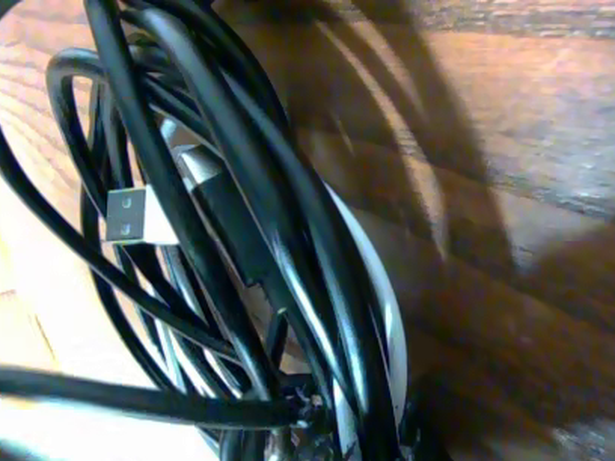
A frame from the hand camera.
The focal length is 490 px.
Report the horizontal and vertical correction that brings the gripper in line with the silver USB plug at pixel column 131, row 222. left by 0.049 m; up by 0.037 m
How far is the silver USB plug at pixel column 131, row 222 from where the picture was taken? 0.105 m
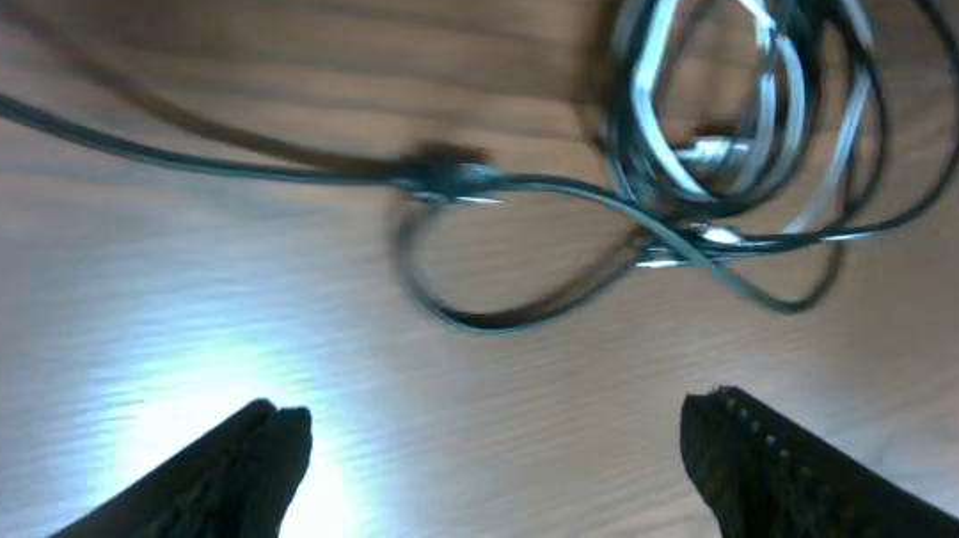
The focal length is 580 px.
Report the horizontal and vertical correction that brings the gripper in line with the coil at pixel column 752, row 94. right by 0.119 m; up by 0.009 m
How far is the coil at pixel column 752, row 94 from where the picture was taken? 0.259 m
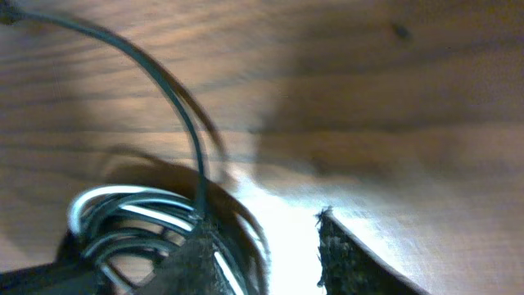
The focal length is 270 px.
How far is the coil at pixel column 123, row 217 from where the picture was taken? 0.147 m
